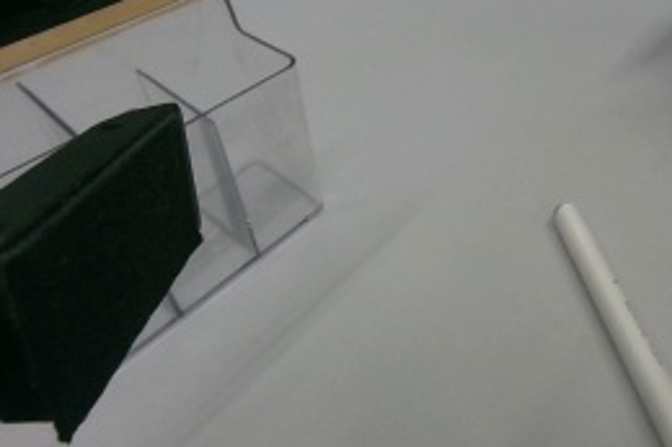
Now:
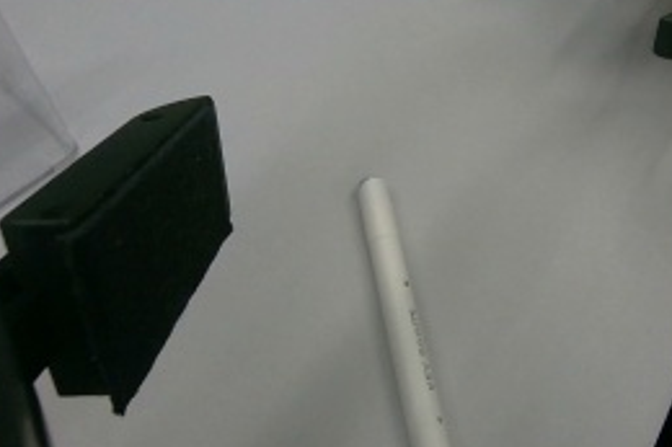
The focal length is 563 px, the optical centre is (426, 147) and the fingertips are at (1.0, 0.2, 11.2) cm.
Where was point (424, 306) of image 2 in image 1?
[633, 303]
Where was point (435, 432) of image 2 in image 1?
out of view
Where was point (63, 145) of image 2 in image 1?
[312, 202]
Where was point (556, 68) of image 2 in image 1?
out of view
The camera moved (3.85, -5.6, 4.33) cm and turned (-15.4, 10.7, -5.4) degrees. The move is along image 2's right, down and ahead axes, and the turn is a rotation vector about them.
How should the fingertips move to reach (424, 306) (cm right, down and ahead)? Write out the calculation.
In image 1: (633, 303)
Lens distortion: small
With the camera's turn undone = (633, 303) rotated by (15.4, -10.7, 5.4) degrees = (507, 157)
Disparity in y = 157 - 306 = -149 px
Pixels from centre = 157 - 147 = 10 px
Depth = (focal length · move down - pixels from centre · move ahead) / disparity = (563 · (-5.6) - 10 · 4.33) / (-149) = (-3152.8 - 43.3) / (-149) = -3196.1 / (-149) = 21.5 cm
Right of the camera = (x - centre x) · depth / focal length = (424 - 426) · 21.5 / 563 = -0.1 cm
Down from the camera = (y - centre y) · depth / focal length = (306 - 147) · 21.5 / 563 = 6.1 cm
From the fingertips = (right, down, depth) - fingertips = (-0.1, 6.1, 21.5) - (1.0, 0.2, 11.2) = (-1.1, 5.9, 10.3) cm
Is that point where the fingertips would close? no
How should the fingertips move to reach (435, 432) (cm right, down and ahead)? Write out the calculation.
In image 1: out of view, so can't triangulate
Depth by eye ≈ 18.5 cm
Right of the camera = (x - centre x) · depth / focal length = (435 - 426) · 18.5 / 563 = 0.3 cm
Down from the camera = (y - centre y) · depth / focal length = (432 - 147) · 18.5 / 563 = 9.4 cm
From the fingertips = (right, down, depth) - fingertips = (0.3, 9.4, 18.5) - (1.0, 0.2, 11.2) = (-0.7, 9.2, 7.3) cm
Is that point where the fingertips would close? no
